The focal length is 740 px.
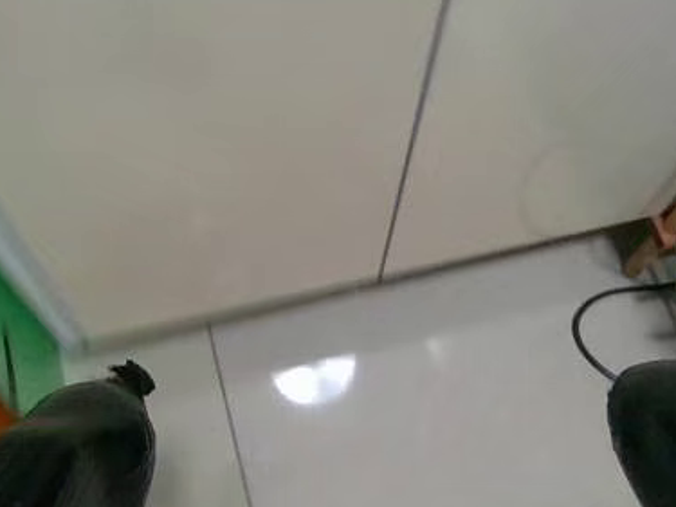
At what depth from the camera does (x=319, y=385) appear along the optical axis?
78.4cm

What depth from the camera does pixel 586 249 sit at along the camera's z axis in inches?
30.64

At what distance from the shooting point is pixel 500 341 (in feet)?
2.679

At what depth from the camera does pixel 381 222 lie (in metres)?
0.586

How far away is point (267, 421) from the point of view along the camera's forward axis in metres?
0.762

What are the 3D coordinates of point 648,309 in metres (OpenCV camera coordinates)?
(0.362, 0.066, 0.842)

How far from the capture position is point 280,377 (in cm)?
78.5

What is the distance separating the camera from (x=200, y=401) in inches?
30.17

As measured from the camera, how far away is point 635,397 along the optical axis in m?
0.091

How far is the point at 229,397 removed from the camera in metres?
0.770

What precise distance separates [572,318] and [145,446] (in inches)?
31.51

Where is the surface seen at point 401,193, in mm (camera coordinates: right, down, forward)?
(48, -43, 554)

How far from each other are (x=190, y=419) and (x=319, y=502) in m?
0.164

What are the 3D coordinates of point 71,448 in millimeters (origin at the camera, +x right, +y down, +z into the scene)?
(-27, 20, 73)
